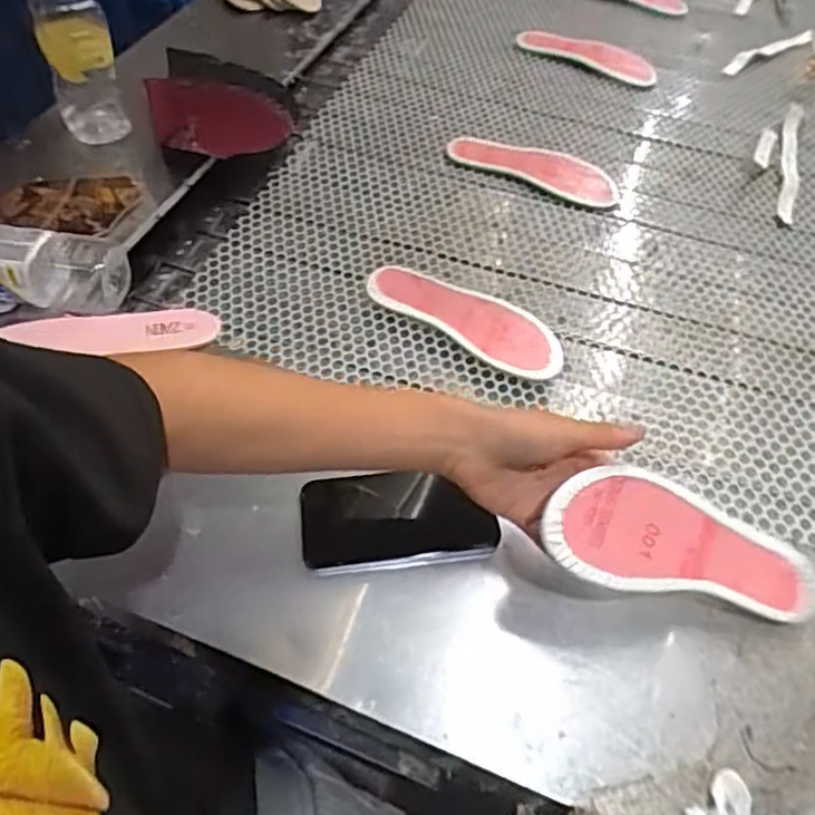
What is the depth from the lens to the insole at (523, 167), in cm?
92.0
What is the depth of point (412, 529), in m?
0.55
